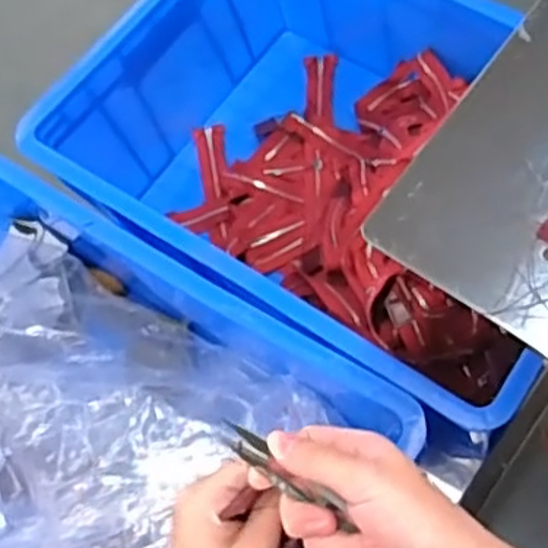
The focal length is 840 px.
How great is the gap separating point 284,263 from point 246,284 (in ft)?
0.686

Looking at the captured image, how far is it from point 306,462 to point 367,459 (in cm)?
2.9

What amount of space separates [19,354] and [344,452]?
481 mm

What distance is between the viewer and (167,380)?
0.818 meters

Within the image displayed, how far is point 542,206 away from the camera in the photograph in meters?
0.480

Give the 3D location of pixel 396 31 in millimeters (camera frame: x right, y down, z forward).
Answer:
(134, -265, 890)

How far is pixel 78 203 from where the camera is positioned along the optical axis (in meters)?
0.781

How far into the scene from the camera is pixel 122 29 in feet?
2.801

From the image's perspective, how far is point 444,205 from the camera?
498 millimetres

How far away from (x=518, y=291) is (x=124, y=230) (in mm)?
400

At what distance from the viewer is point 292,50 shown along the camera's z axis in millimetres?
1042

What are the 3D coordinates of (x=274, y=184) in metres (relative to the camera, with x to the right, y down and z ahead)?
(0.003, -0.101, 0.952)

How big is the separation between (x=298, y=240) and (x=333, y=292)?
9.2 centimetres

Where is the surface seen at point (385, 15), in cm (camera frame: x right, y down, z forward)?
(12.0, -27.9, 88.1)

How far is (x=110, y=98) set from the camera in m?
0.869

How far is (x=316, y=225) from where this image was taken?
91.1 cm

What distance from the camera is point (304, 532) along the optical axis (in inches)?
16.70
